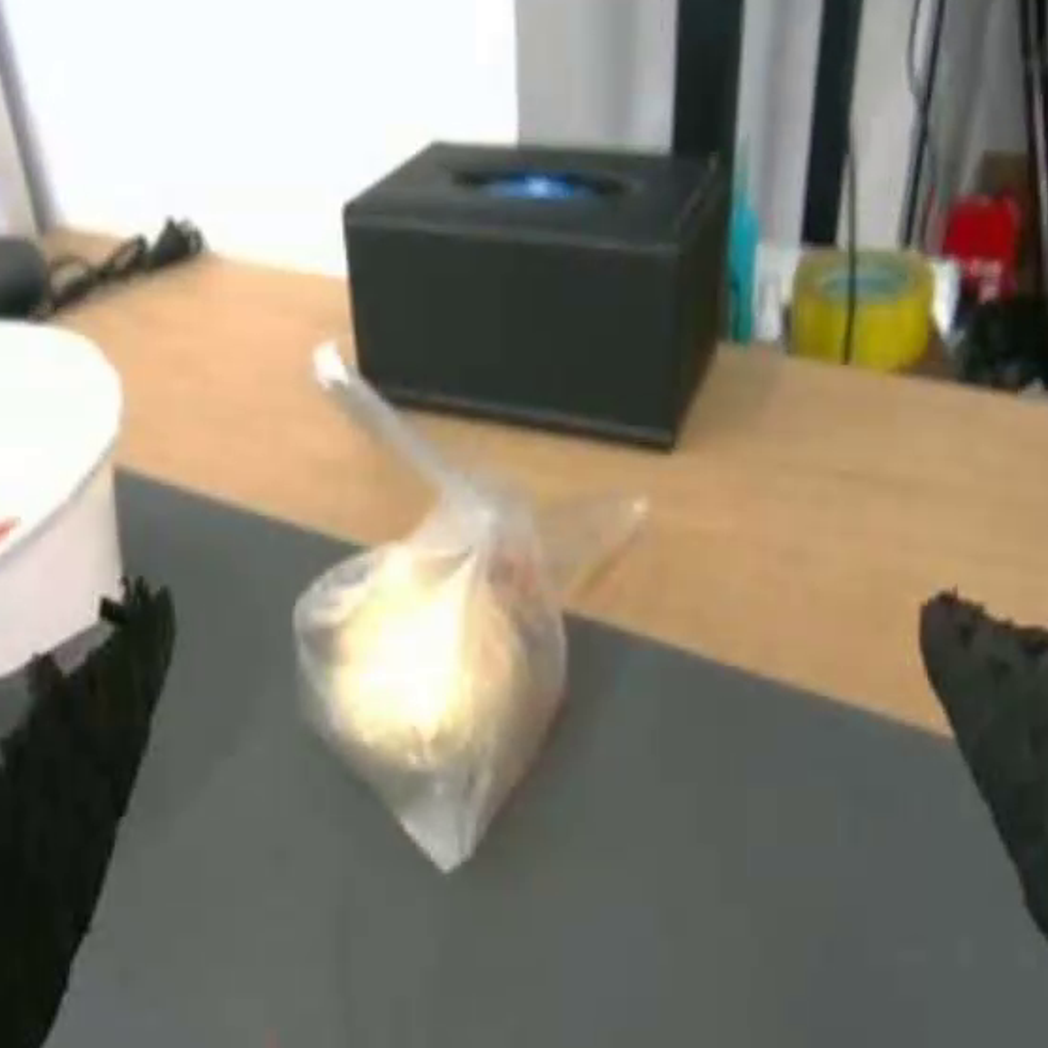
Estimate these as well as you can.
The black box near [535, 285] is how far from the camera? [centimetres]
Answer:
around 50.3 cm
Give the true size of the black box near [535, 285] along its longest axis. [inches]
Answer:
around 8.8 in
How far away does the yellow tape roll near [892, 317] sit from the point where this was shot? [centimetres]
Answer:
around 82.9 cm
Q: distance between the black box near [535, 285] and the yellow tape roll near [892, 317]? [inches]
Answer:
around 18.8 in
